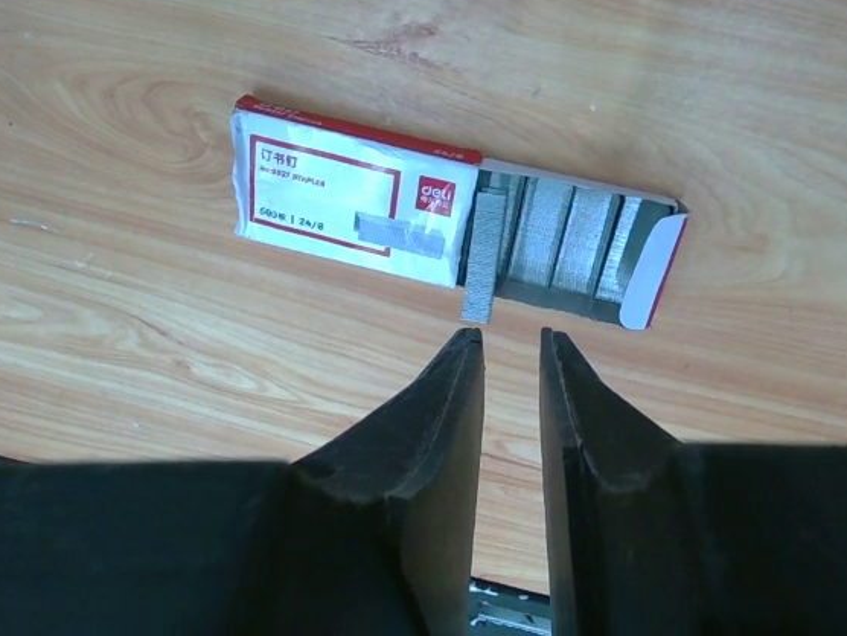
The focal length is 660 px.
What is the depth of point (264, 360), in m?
0.227
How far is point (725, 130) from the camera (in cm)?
17.0
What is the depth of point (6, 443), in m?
0.266
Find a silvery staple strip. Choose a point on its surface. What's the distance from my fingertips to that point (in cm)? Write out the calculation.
Where the fingertips would meet: pixel (507, 343), depth: about 14.9 cm
Silvery staple strip: pixel (546, 202), depth: about 17.9 cm
Forward = object depth - fingertip depth = 17.9 - 14.9 = 3.0 cm
Right of the fingertips: about 1.0 cm
Down from the fingertips: about -3.5 cm
Straight-line distance = sqrt(forward^2 + right^2 + down^2) = sqrt(3.0^2 + 1.0^2 + (-3.5)^2) = 4.7 cm
